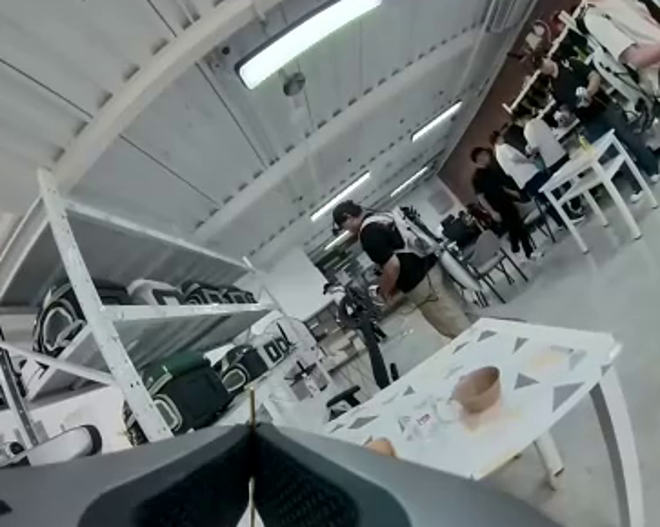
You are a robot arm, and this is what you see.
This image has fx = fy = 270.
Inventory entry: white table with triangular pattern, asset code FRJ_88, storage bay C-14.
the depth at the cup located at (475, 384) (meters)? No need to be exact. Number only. 0.6
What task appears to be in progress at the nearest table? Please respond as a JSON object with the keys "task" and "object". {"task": "tabletop manipulation", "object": "brown bowl-shaped container"}
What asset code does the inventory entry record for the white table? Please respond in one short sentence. The recorded asset code is FRJ_88.
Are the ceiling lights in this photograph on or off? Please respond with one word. On
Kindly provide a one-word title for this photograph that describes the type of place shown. Workshop
